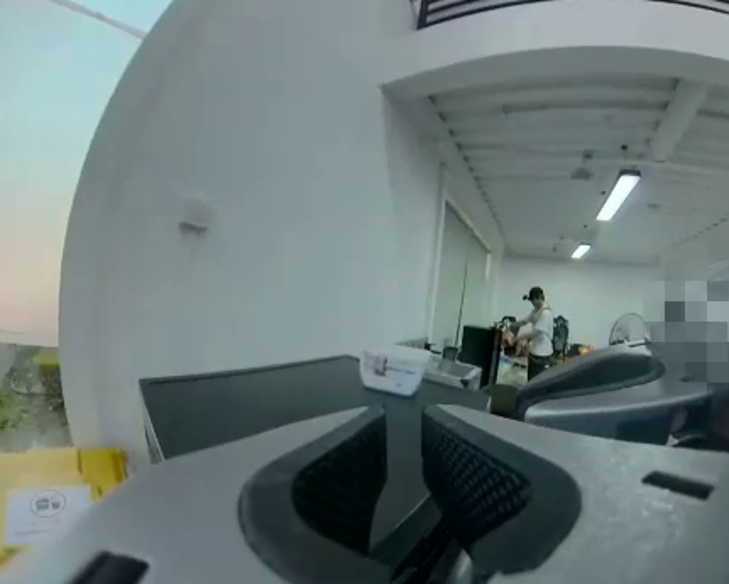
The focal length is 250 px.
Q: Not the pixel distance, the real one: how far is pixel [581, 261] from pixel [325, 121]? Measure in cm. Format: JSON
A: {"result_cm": 527}
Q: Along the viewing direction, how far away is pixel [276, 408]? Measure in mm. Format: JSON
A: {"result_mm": 429}
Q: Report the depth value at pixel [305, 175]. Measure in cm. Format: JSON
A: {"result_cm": 104}
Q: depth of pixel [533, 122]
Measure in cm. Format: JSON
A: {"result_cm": 153}
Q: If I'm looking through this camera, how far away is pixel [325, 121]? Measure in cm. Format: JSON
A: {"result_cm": 106}
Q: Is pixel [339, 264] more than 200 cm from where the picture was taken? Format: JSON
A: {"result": false}
